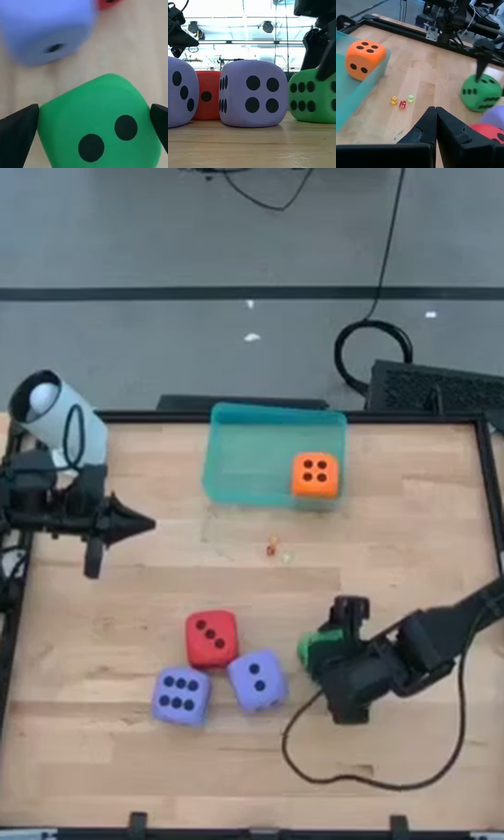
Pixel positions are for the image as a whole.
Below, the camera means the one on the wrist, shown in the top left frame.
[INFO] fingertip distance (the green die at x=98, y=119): 1.2 cm
